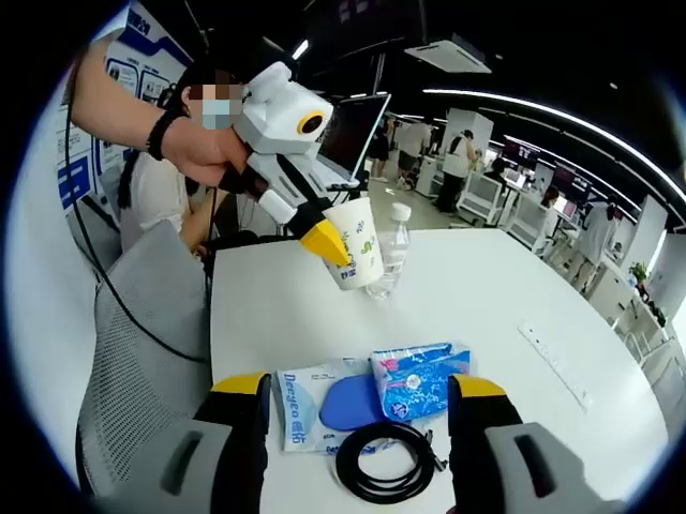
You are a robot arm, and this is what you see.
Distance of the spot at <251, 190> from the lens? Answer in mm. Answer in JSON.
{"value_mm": 181}
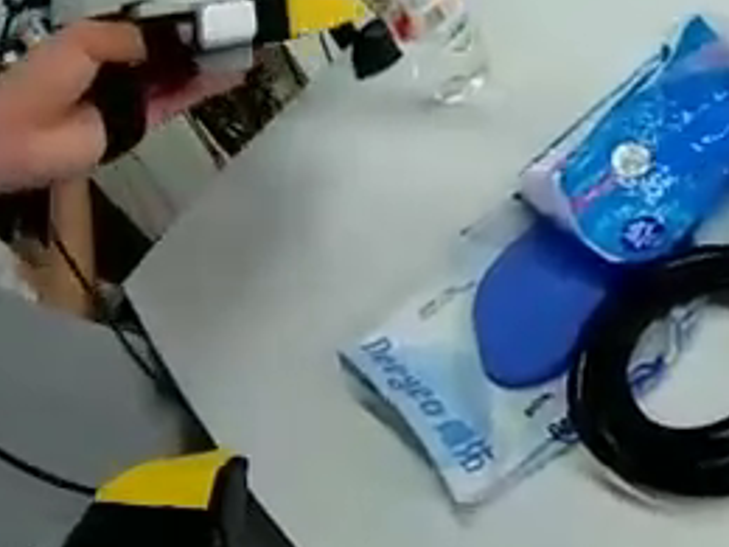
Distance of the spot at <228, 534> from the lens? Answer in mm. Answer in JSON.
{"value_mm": 93}
